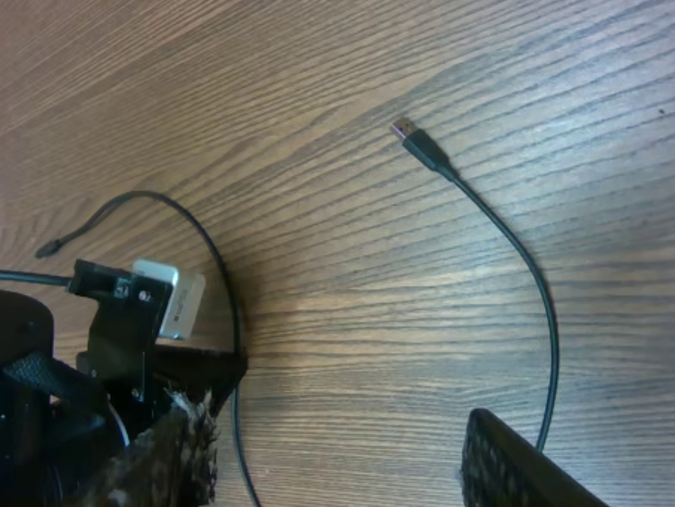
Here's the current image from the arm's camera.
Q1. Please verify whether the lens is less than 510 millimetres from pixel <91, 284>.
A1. yes

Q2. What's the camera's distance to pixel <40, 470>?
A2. 226 millimetres

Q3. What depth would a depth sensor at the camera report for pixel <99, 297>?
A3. 286 millimetres

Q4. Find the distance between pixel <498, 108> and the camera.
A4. 274 millimetres

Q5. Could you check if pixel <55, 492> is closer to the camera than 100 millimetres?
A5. no

